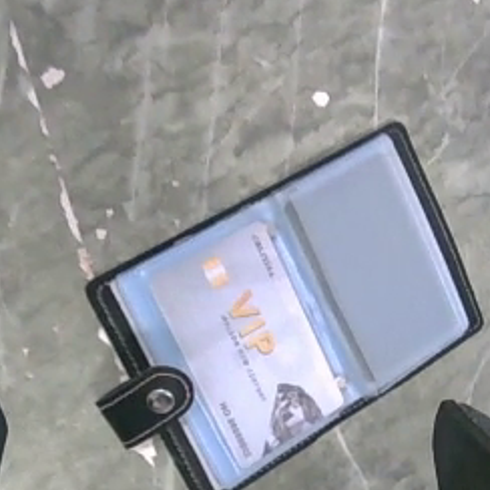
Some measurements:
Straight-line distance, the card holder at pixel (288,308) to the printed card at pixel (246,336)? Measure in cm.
2.2 centimetres
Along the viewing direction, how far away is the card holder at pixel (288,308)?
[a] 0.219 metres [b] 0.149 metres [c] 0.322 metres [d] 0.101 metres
c
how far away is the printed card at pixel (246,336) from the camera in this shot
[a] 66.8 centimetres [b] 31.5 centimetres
b
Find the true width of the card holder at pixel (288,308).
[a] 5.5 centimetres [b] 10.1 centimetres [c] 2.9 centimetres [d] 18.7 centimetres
b
